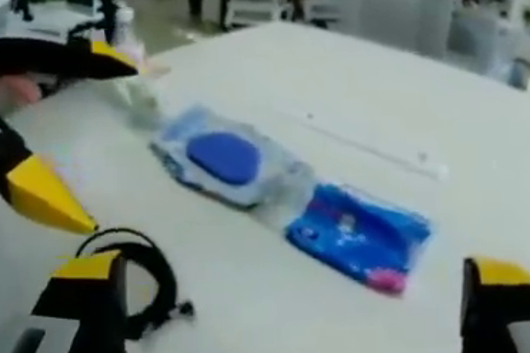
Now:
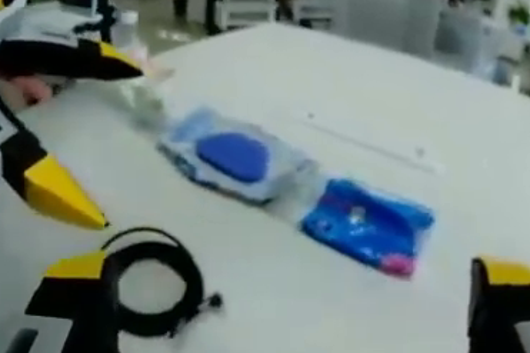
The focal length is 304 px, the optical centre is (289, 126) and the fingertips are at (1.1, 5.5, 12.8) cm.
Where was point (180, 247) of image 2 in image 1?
[155, 249]
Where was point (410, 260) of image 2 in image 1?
[401, 277]
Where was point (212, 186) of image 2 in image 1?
[197, 188]
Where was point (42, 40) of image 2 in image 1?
[29, 37]
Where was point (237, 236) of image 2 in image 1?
[219, 241]
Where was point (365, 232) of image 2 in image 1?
[354, 242]
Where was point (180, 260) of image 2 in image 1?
[155, 262]
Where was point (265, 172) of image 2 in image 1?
[254, 174]
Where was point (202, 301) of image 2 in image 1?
[173, 307]
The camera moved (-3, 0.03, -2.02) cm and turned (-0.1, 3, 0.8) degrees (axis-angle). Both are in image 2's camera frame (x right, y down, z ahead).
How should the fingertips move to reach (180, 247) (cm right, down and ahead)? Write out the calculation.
In image 1: (155, 249)
Lens distortion: too large to triangulate
Depth ≈ 26.4 cm
Right of the camera ≈ -10.5 cm
Down from the camera ≈ 11.8 cm
From the fingertips = (right, down, depth) - fingertips = (-10.5, 11.8, 26.4) - (1.1, 5.5, 12.8) = (-11.6, 6.3, 13.6) cm
Between the fingers? no
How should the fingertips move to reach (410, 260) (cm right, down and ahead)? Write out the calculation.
In image 1: (401, 277)
Lens distortion: too large to triangulate
Depth ≈ 26.5 cm
Right of the camera ≈ 12.2 cm
Down from the camera ≈ 13.4 cm
From the fingertips = (right, down, depth) - fingertips = (12.2, 13.4, 26.5) - (1.1, 5.5, 12.8) = (11.1, 7.9, 13.7) cm
Between the fingers? no
